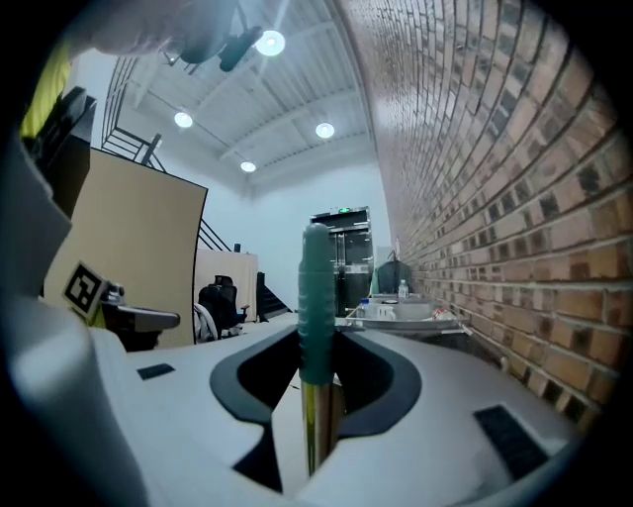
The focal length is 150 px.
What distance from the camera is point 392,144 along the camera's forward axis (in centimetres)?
159.7

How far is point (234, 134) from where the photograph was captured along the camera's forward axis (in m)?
4.16

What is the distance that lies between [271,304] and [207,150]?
251.16 inches

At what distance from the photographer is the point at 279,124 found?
3.81m

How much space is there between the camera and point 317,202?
504.0 centimetres

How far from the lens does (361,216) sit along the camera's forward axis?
14.726ft

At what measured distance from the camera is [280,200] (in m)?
5.67

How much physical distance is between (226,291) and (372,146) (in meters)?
5.95

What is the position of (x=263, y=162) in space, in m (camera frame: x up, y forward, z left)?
(3.862, 5.837, 2.420)

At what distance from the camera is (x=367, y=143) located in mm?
4549

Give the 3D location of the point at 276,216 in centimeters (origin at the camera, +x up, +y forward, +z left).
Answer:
(133.2, 564.6, 164.2)

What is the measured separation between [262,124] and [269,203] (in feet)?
9.77

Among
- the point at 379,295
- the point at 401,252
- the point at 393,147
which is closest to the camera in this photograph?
the point at 379,295

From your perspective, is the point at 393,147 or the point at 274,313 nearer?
the point at 393,147

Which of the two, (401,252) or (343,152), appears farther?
(343,152)

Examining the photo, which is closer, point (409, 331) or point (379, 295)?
point (409, 331)

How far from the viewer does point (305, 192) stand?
5282mm

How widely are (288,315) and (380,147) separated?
5224 millimetres

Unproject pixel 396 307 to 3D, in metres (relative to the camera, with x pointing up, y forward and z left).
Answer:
(-0.314, 0.741, -0.427)

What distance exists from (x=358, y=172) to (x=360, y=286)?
369.1cm

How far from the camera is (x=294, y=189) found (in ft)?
17.98

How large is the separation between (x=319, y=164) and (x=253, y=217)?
3483mm

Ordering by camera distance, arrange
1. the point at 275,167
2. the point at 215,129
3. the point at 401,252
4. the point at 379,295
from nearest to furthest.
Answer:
the point at 379,295 → the point at 401,252 → the point at 215,129 → the point at 275,167
